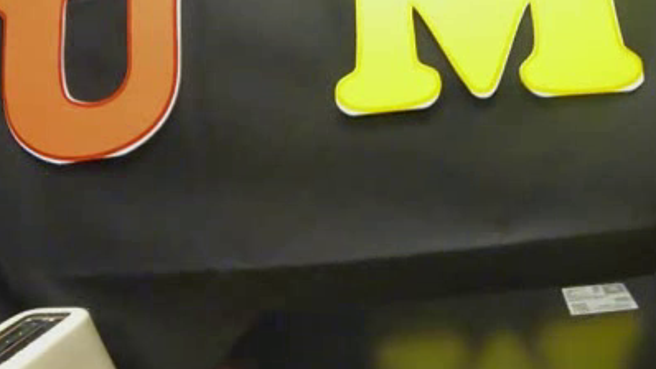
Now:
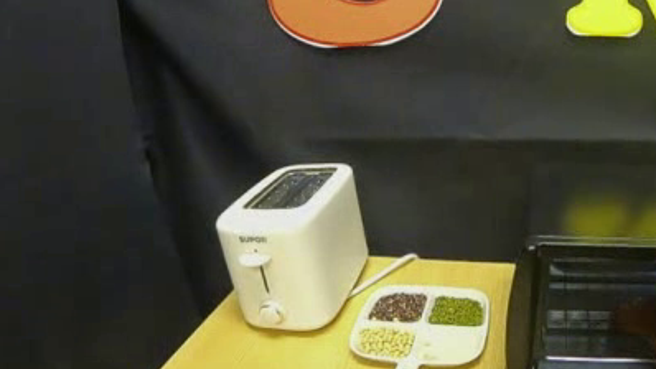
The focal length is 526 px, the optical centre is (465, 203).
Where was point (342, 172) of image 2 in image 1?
[74, 318]
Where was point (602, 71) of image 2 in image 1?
[397, 159]
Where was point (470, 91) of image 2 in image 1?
[222, 205]
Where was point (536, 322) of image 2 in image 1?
out of view
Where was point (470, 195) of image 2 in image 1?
[247, 341]
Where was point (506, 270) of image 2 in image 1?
out of view
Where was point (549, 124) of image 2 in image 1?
[328, 240]
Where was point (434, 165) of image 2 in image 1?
[195, 305]
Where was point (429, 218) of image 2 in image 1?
out of view
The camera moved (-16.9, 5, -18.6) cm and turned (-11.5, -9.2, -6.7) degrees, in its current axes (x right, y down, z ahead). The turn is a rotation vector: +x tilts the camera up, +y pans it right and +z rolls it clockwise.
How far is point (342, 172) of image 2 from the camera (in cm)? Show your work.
Same point in image 1: (74, 318)
Lens distortion: too large to triangulate
Depth by eye ≈ 67.9 cm
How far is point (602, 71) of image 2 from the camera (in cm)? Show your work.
Same point in image 1: (397, 159)
Lens distortion: too large to triangulate
Depth by eye ≈ 69.0 cm
